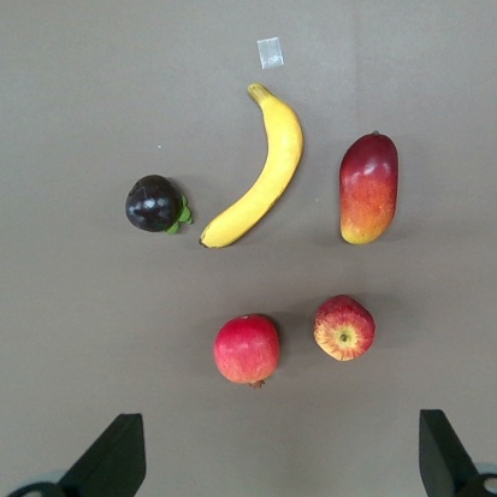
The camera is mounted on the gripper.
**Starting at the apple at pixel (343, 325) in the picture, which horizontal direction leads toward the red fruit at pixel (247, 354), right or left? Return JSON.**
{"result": "left"}

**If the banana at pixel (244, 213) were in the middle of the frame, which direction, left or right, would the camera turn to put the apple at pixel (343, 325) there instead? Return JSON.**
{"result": "right"}

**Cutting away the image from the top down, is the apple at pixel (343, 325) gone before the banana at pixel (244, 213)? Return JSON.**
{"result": "no"}

